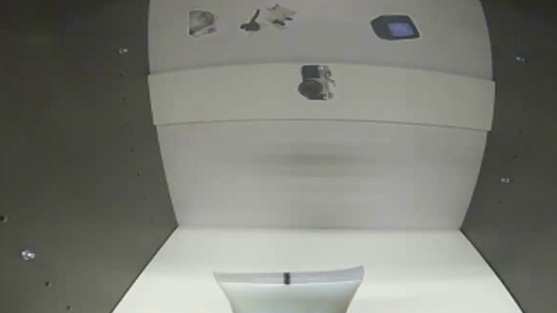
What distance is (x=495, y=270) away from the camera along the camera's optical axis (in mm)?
251

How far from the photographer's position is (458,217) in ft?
1.125

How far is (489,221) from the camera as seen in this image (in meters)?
0.283

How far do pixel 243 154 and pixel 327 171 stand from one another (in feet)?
0.308

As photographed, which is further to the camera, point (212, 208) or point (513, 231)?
point (212, 208)

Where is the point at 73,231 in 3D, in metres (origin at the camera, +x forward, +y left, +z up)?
(0.196, 0.154, -0.056)

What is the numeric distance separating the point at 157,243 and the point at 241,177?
129mm

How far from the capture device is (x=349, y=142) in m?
0.329

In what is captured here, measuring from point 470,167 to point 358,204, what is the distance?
0.474ft

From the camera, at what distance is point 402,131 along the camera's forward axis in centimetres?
31.9

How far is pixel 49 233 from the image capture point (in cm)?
17.0

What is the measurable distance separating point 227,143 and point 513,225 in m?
0.311

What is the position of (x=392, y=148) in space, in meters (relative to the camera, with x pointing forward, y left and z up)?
(0.326, -0.121, 0.014)

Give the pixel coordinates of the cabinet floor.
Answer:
(422, 265)

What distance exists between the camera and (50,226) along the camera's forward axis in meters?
0.172

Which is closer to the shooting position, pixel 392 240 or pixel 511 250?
pixel 511 250

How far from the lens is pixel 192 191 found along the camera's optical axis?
365mm
